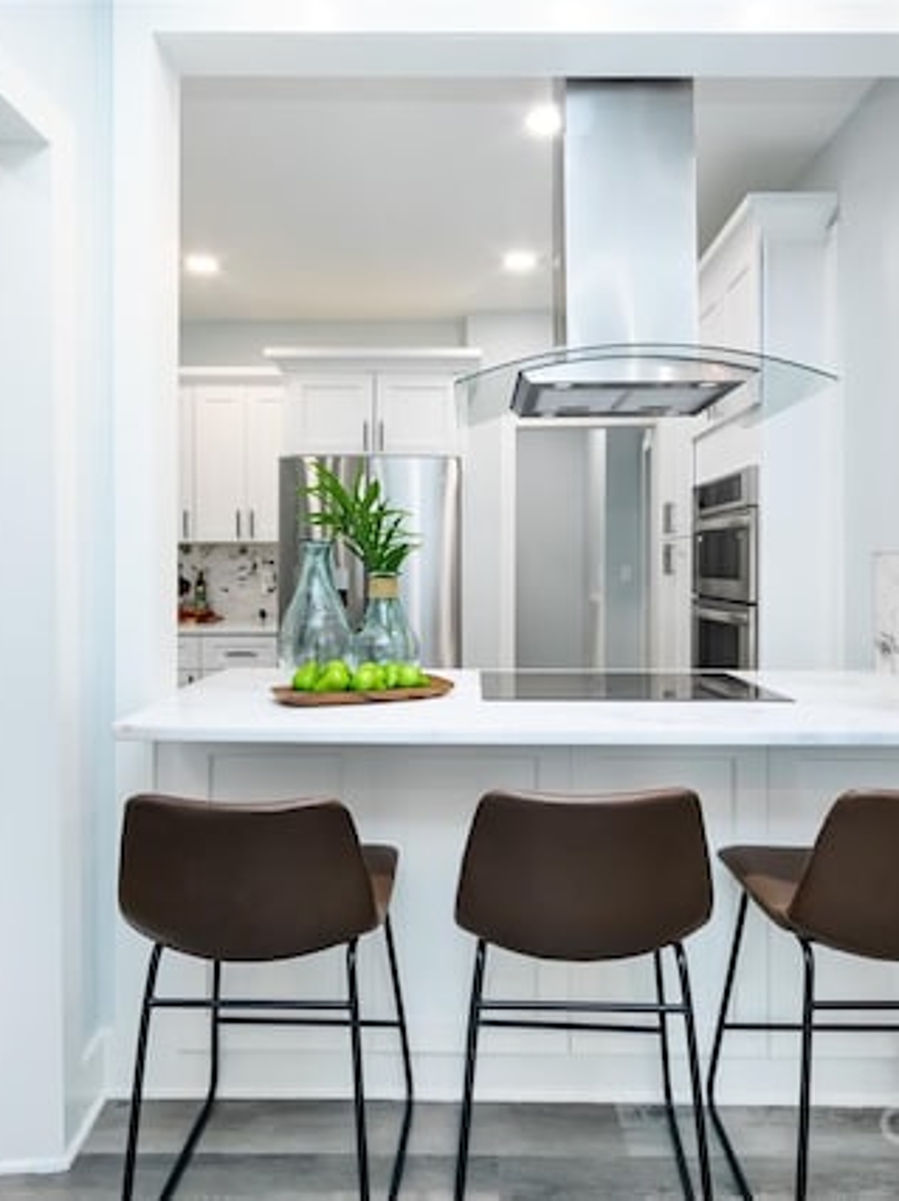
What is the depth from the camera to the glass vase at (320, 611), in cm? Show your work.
Edges: (326, 541), (310, 683)
True span parallel to the image plane ≈ 35.3 cm
Apparent span = √((326 − 310)² + (683 − 541)²) = 143 px
Focal length ≈ 940 px
Distance = focal length × true span ÷ apparent span = 940 × 35.3 ÷ 143 = 232.0 cm
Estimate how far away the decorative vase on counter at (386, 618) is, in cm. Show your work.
Edges: (386, 573), (386, 662)
True span parallel to the image plane ≈ 22.4 cm
Apparent span = 662 − 573 = 89 px
Distance = focal length × true span ÷ apparent span = 940 × 22.4 ÷ 89 = 236.6 cm
